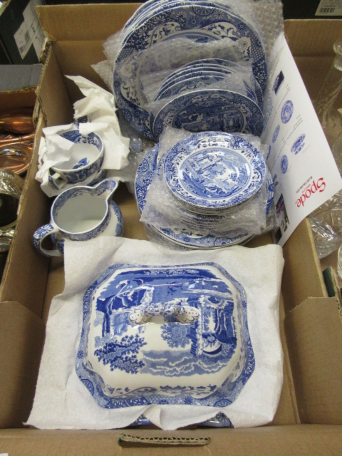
Question: the bubble wrap at (211, 224) how wide
Roughly is fine.
Answer: about 221 mm

Question: the white tissue paper at (68, 328) how wide
Roughly is fine.
Answer: about 319 mm

Question: the blue and white dinner plate at (199, 220) how wide
Roughly is fine.
Answer: about 216 mm

Question: So how far away from us is the blue and white dinner plate at (199, 220) in this picture? Roughly is fine.
Answer: about 872 mm

